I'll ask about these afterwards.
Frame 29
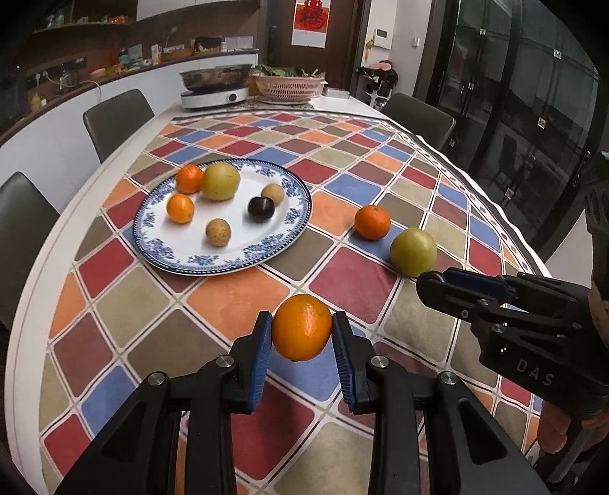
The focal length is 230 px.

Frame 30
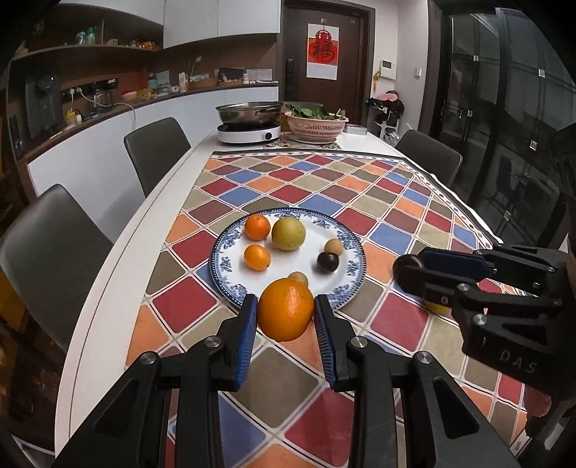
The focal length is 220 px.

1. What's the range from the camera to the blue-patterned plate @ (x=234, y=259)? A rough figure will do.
303 millimeters
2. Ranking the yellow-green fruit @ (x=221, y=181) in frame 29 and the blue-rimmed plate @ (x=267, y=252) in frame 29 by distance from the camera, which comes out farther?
the yellow-green fruit
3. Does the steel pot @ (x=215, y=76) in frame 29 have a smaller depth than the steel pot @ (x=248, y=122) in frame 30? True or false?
true
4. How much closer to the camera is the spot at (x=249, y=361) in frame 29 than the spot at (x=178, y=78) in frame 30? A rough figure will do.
1422 millimeters
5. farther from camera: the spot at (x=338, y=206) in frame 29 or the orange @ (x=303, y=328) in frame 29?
the spot at (x=338, y=206) in frame 29
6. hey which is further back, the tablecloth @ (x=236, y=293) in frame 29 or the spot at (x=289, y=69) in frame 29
the spot at (x=289, y=69) in frame 29
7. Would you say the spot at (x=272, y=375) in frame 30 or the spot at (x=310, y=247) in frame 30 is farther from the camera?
the spot at (x=310, y=247) in frame 30
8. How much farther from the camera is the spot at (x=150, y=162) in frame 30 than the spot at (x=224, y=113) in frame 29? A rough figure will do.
110 millimeters
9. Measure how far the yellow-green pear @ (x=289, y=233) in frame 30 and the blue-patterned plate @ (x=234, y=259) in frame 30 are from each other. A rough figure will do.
84 millimeters
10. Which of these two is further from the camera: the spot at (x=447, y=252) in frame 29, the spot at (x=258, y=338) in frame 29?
the spot at (x=447, y=252) in frame 29
